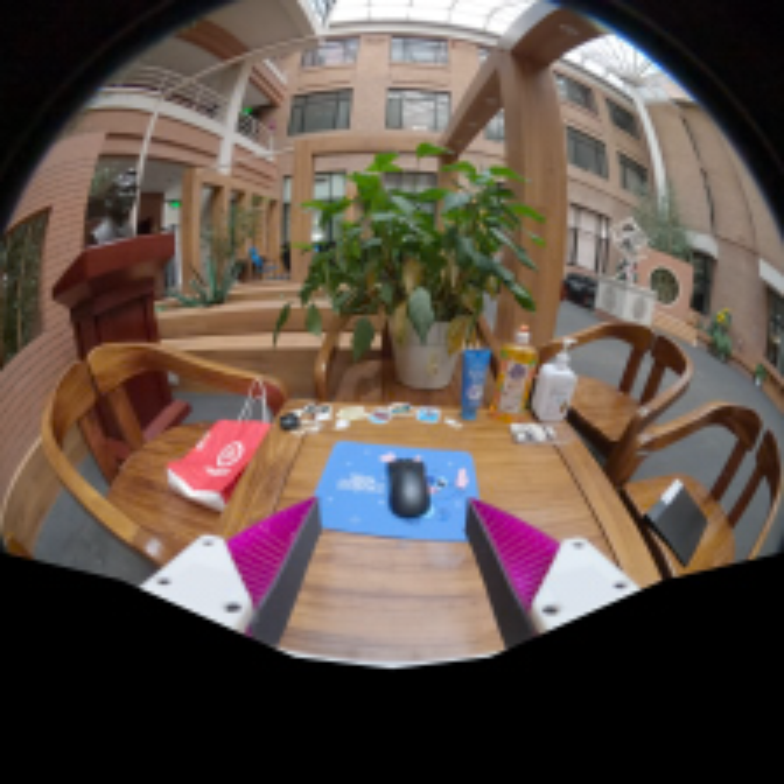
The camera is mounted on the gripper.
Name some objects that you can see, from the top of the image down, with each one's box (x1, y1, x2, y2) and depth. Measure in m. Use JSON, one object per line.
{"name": "wooden chair", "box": [315, 315, 500, 406], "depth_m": 1.213}
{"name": "wooden chair", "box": [539, 322, 693, 483], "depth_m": 0.986}
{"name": "yellow liquid bottle", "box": [490, 326, 539, 424], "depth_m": 0.594}
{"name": "white pump bottle", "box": [532, 340, 578, 424], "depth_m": 0.619}
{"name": "blue tube", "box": [462, 350, 490, 420], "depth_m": 0.614}
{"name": "red paper bag", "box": [168, 382, 270, 511], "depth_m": 0.641}
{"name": "blue mouse pad", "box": [315, 441, 480, 542], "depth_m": 0.467}
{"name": "black computer mouse", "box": [388, 458, 430, 518], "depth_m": 0.434}

